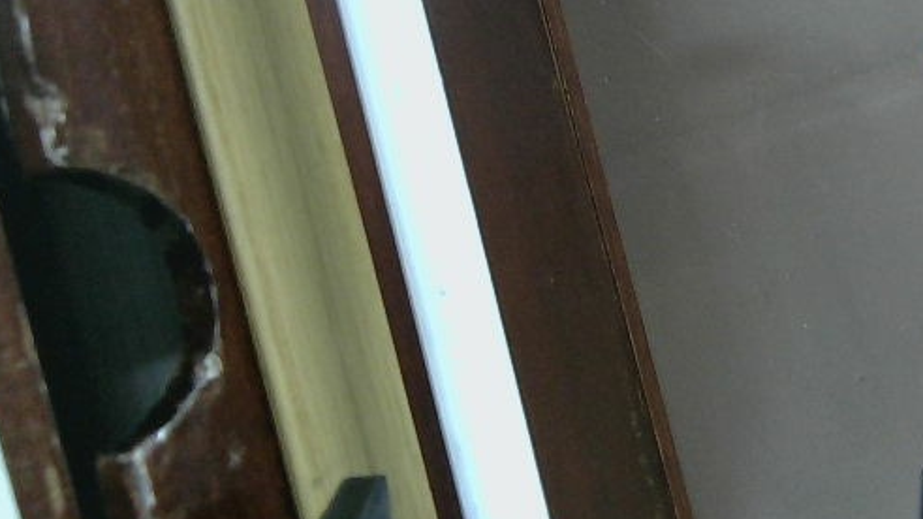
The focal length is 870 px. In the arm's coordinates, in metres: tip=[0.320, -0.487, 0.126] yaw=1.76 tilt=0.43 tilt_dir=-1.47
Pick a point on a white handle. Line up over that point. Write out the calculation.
White handle: pixel (414, 198)
Spot straight below the gripper: (793, 328)
Error right in the image ≈ -0.023 m
Error up in the image ≈ 0.057 m
Image right, in the arm's axes = (cos(yaw), sin(yaw)) = (cos(1.76), sin(1.76)) = (-0.188, 0.982)
Image up, in the arm's axes = (-sin(yaw), cos(yaw)) = (-0.982, -0.188)
Move = error right × image right + error up × image up = -0.023 × (-0.188, 0.982) + 0.057 × (-0.982, -0.188) = (-0.052, -0.033) m
Target = tip + move = (0.320, -0.487) + (-0.052, -0.033) = (0.268, -0.520) m
Distance to move = √((-0.052)² + (-0.033)²) = 0.062 m
Lined up before the move (within 0.02 m)? 0.062 ≥ 0.02, so no
